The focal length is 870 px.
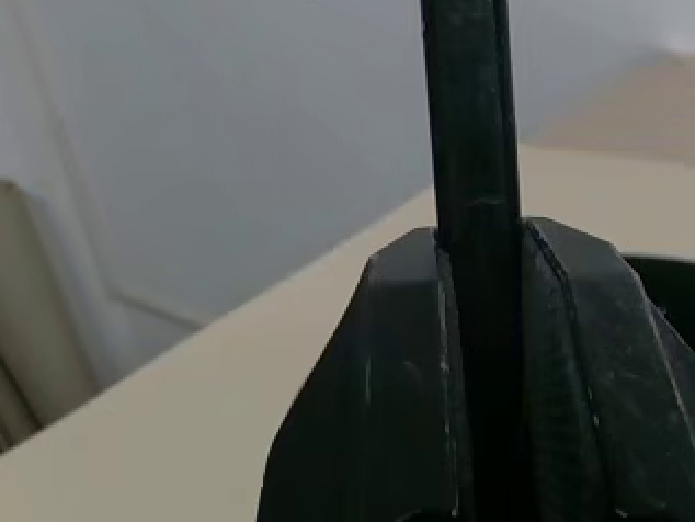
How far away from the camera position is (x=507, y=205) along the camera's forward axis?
88 millimetres

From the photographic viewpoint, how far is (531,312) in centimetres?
8.0

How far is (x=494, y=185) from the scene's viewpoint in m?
0.09

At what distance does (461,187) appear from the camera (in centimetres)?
8.8

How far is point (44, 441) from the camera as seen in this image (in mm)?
348

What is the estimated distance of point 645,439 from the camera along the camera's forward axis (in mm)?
62

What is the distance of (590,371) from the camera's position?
0.07m

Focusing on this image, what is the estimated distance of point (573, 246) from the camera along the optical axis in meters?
0.08

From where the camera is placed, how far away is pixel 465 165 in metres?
0.09
